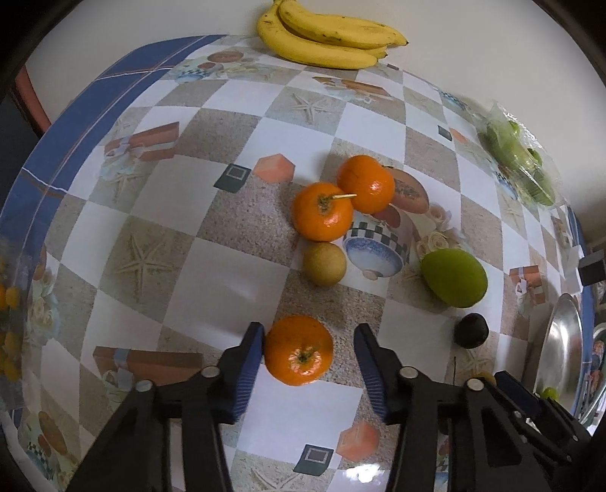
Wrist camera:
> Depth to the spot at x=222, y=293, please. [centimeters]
13.5 cm.
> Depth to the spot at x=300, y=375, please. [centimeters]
10.5 cm.
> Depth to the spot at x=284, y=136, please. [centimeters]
17.2 cm.
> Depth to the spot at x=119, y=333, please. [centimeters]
11.5 cm.
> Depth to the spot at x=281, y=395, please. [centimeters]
12.3 cm.
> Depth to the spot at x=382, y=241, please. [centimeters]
16.0 cm.
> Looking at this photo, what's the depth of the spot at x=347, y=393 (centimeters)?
12.8 cm.
